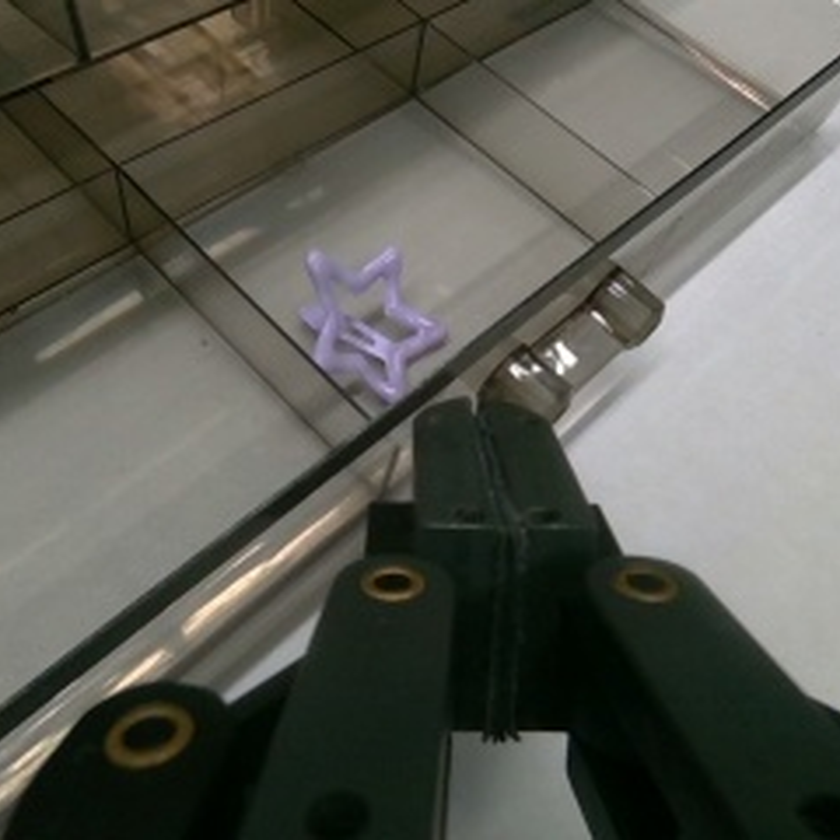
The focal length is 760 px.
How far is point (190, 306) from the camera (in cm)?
13.6
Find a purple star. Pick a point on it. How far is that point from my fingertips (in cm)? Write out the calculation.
Where the fingertips would meet: pixel (461, 471), depth ≈ 11.4 cm
Purple star: pixel (341, 327), depth ≈ 13.7 cm
Ahead = object depth - fingertip depth = 13.7 - 11.4 = 2.3 cm
Right of the fingertips ≈ -2.0 cm
Down from the fingertips ≈ -2.4 cm
Total distance = sqrt(ahead^2 + right^2 + down^2) = sqrt(2.3^2 + (-2.0)^2 + (-2.4)^2) = 3.9 cm
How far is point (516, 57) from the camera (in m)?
0.185
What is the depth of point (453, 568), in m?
0.073
